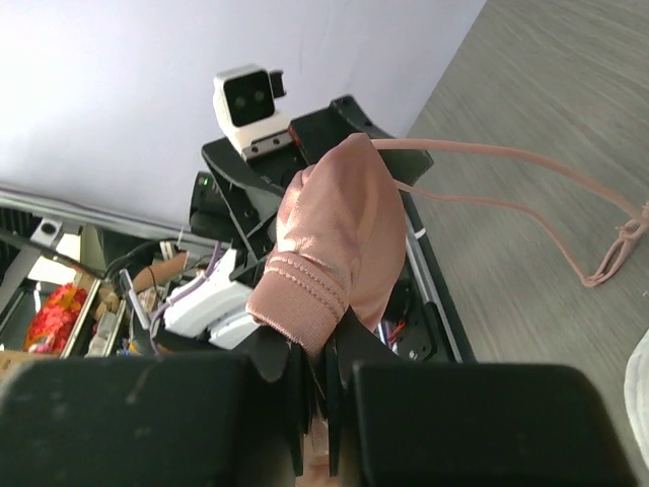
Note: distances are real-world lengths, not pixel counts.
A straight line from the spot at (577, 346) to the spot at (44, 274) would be 478.6 centimeters long.
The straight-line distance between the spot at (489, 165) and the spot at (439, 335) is 21.6 centimeters.
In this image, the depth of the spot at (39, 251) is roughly 67.3 centimeters.
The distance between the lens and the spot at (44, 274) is 399.0 centimeters.
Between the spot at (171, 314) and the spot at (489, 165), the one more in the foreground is the spot at (489, 165).
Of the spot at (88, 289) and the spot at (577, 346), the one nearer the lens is the spot at (577, 346).
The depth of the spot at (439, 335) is 48.9 centimeters.
